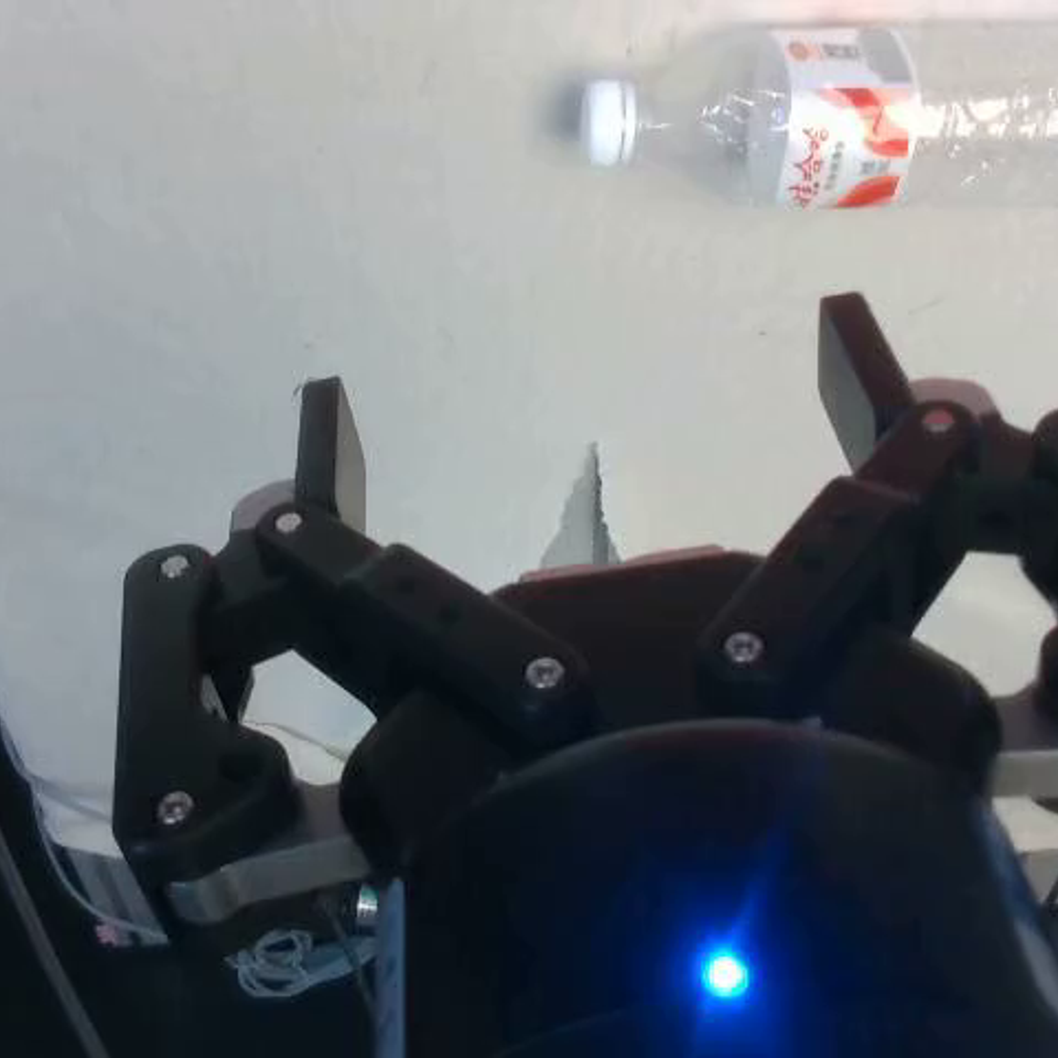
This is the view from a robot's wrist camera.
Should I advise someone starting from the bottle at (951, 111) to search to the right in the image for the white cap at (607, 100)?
No
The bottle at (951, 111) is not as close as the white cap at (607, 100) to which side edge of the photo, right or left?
Left
